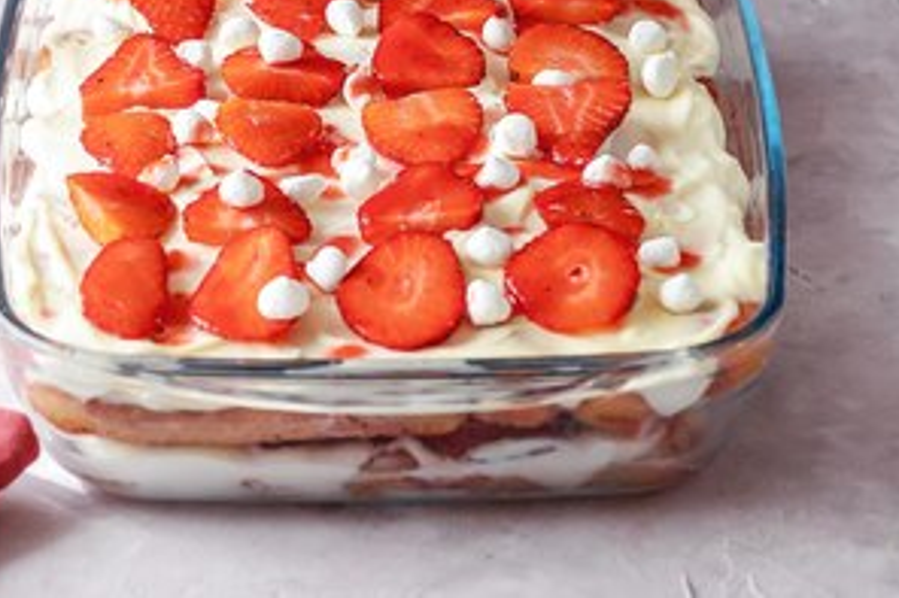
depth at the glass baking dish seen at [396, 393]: 44.3 in
